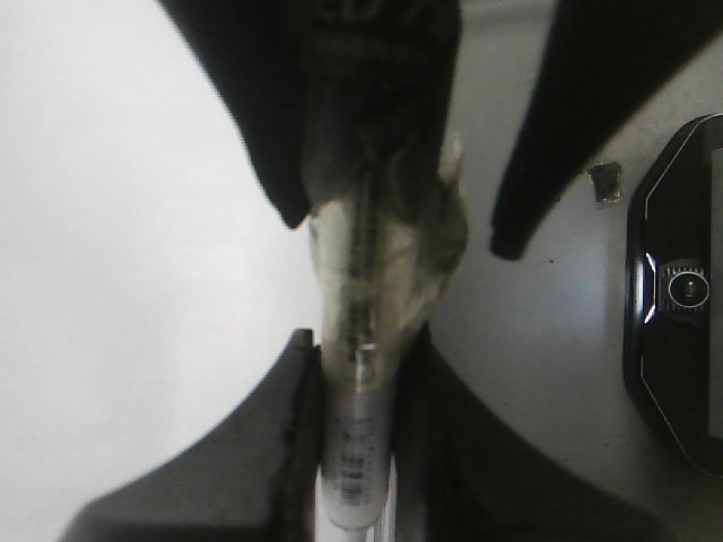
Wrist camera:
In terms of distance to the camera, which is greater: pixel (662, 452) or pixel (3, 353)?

Pixel (662, 452).

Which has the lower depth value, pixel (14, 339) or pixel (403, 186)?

Pixel (403, 186).

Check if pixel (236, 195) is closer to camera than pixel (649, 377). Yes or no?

Yes.

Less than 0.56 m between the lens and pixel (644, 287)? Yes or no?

No.

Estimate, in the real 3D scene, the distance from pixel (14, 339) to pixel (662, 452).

0.970 m.

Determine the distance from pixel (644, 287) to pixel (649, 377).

0.138 m.

